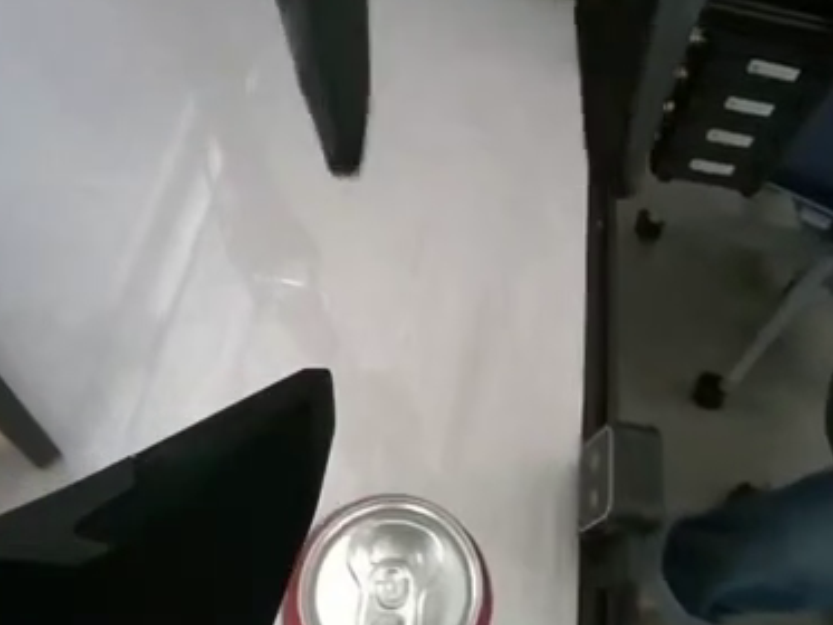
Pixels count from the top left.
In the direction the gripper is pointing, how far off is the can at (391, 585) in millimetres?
74 mm
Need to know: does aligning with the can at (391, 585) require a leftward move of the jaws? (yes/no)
yes
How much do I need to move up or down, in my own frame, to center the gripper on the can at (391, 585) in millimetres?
down by 106 mm
